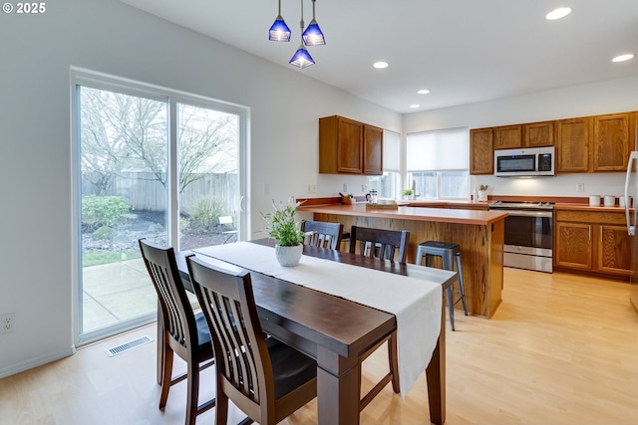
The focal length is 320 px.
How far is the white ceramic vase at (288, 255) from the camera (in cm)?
178.7
